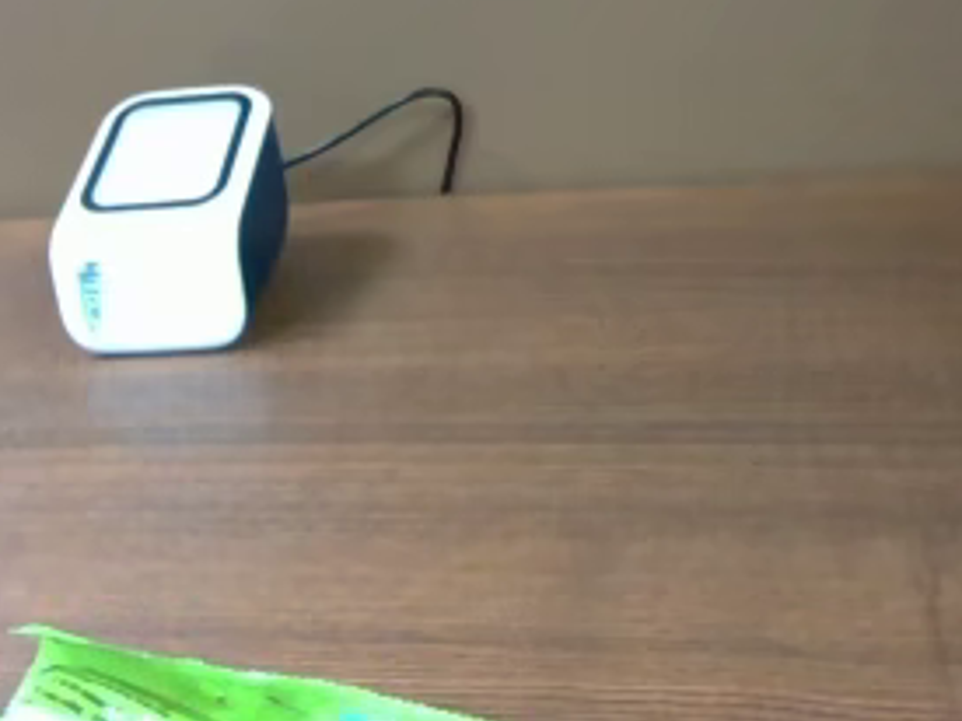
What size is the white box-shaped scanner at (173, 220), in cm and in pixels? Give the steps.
Real size ≈ 10.4 cm
Edge pixels: (57, 220), (285, 220)
Apparent size = 285 - 57 = 228 px
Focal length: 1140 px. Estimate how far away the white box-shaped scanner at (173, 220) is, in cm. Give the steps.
Distance = focal length × real size / apparent size = 1140 × 10.4 / 228 = 52.0 cm
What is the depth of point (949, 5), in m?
0.57
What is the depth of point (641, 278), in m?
0.53
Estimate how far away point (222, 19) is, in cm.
61.9
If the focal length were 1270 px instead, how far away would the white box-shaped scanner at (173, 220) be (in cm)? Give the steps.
Distance = focal length × real size / apparent size = 1270 × 10.4 / 228 = 57.9 cm
